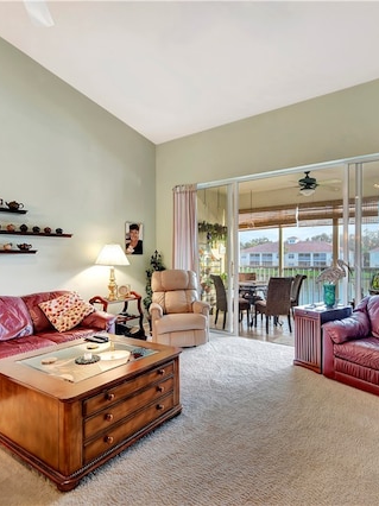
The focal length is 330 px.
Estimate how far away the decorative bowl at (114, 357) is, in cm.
253.9
